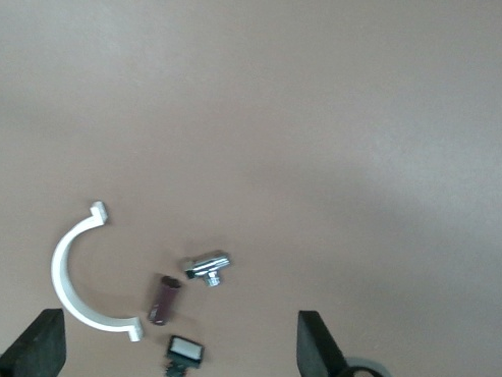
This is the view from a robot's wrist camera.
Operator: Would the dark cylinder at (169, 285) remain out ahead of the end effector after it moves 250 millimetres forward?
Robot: Yes
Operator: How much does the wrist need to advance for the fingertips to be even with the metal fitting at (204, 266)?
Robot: 351 millimetres
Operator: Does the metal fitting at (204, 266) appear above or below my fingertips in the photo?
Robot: Above
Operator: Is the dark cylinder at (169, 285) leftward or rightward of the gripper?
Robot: Left
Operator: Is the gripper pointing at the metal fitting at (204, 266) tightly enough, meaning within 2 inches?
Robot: No
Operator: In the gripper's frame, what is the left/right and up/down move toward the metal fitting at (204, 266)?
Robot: Right: 7 millimetres; down: 78 millimetres
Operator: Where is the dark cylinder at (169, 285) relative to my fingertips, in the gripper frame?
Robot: Left: 39 millimetres; down: 105 millimetres; forward: 354 millimetres
